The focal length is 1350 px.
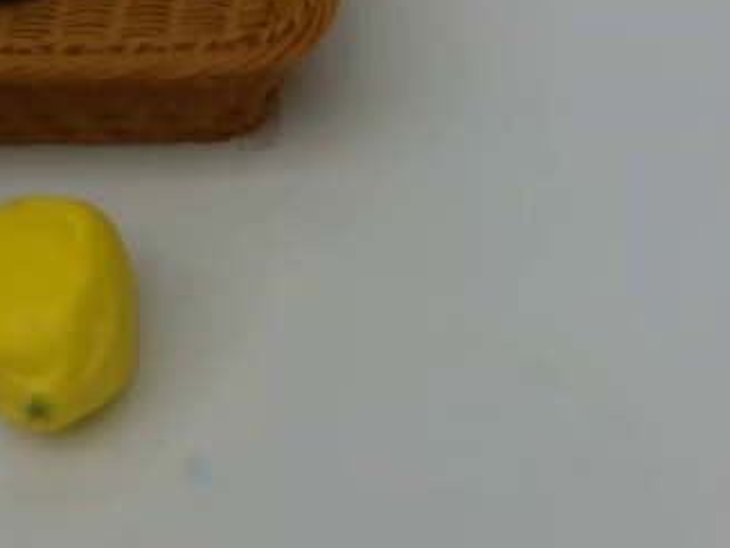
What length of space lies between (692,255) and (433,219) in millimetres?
92

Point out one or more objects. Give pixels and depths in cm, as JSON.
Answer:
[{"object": "lemon", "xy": [48, 312], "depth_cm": 41.7}]

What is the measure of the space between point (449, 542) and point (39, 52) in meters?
0.221

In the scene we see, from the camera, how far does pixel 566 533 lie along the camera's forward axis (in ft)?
1.379

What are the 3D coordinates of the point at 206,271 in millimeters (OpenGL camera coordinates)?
(-58, 1, -491)

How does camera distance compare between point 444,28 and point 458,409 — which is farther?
point 444,28

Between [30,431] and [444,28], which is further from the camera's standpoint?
[444,28]

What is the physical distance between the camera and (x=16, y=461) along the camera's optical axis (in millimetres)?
440

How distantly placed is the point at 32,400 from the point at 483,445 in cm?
14.4

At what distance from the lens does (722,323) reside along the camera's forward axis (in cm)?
47.1

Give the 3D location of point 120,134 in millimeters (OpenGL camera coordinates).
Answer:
(-96, 55, -528)

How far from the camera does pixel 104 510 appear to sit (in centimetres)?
42.8

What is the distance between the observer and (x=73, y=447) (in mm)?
444

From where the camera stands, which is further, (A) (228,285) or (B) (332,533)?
(A) (228,285)

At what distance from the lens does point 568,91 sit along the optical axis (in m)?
0.549

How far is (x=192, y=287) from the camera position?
487mm

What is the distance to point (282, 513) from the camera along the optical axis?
42.6 centimetres

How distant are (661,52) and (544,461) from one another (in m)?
0.204
